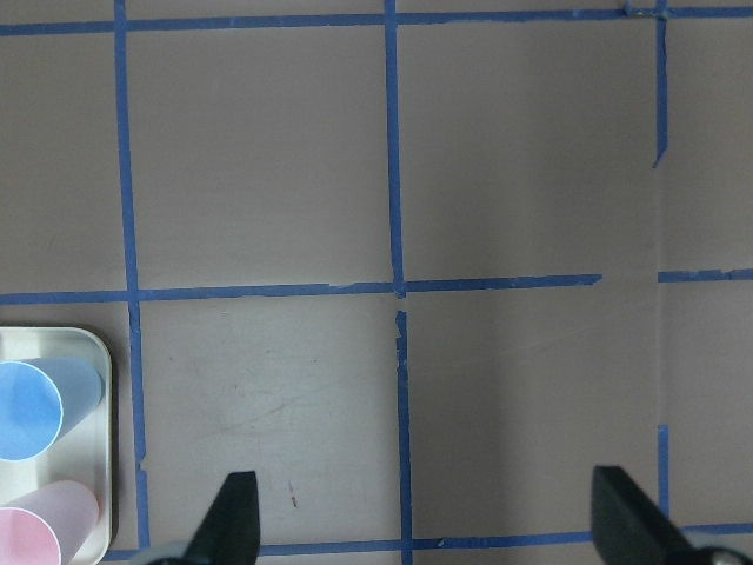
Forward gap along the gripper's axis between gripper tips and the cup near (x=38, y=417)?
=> 307 millimetres
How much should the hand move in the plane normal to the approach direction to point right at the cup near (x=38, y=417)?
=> left by 312 millimetres, down by 92 millimetres
